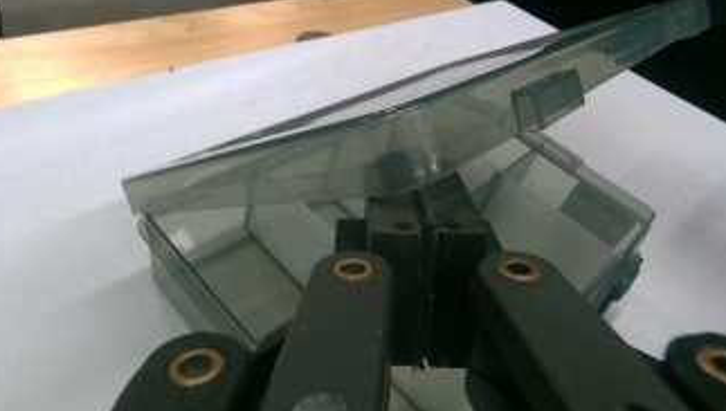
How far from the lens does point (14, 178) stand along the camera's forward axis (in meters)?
0.211

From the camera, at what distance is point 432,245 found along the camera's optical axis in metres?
0.079

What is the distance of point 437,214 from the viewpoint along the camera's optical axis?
8.3cm

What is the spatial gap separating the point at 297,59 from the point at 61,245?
20.4cm

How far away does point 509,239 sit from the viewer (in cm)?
22.8

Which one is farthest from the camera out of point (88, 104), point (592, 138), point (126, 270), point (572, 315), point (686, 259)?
point (592, 138)

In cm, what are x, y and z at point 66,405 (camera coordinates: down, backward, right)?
(6.4, -15.6, -9.5)

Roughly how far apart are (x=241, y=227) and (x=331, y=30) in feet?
0.898

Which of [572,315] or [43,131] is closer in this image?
[572,315]

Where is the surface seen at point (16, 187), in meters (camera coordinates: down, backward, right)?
(-0.008, -0.208, -0.151)

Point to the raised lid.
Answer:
(419,129)

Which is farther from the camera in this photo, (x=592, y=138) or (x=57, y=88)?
(x=592, y=138)

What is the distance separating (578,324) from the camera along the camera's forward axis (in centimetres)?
6.2

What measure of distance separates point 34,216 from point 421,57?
0.290 m

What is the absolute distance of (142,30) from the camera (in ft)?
1.169

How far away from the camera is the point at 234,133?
0.267m

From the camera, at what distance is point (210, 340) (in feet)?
0.203
